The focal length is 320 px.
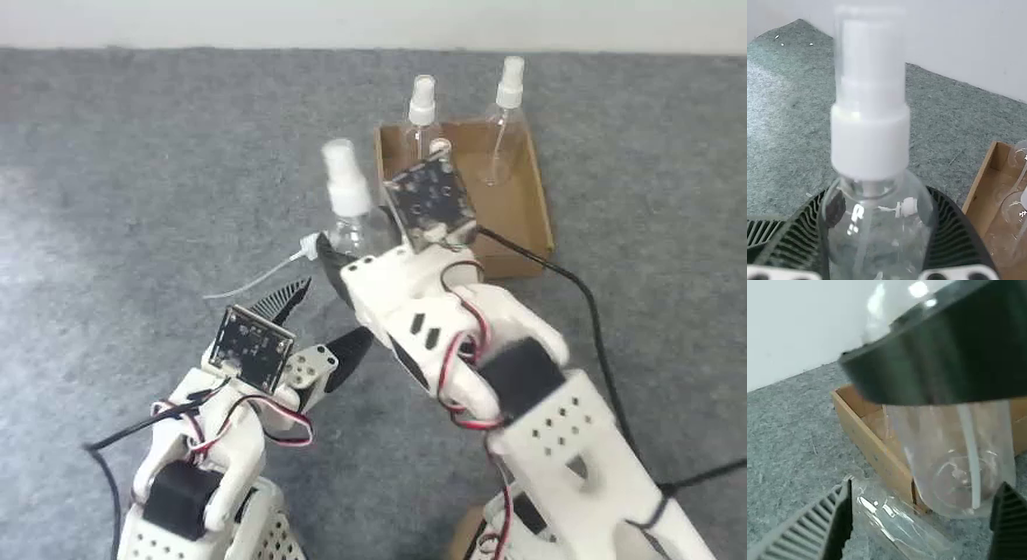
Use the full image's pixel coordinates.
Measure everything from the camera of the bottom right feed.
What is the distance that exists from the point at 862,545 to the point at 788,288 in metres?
0.330

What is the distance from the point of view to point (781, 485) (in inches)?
12.61

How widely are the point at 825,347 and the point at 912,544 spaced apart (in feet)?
1.066

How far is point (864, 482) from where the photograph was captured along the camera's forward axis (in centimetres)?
30.9

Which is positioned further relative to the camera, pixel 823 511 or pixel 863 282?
pixel 863 282

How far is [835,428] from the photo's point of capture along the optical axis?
376 mm

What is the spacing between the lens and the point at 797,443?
0.364 metres

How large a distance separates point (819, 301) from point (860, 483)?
10.58 inches

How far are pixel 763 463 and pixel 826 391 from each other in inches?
5.24

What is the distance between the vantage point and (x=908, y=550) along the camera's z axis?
0.827 feet

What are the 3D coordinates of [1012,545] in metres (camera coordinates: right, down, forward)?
(0.035, 0.035, 0.091)

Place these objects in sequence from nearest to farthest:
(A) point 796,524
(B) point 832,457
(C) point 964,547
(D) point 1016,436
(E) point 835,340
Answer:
(A) point 796,524 → (C) point 964,547 → (D) point 1016,436 → (B) point 832,457 → (E) point 835,340

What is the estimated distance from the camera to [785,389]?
17.83 inches

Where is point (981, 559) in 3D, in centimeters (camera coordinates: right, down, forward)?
(7.0, 10.4, 24.0)

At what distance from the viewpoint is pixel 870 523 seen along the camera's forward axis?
10.82 inches

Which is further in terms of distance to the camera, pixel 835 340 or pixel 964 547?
pixel 835 340

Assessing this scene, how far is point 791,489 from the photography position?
0.315m
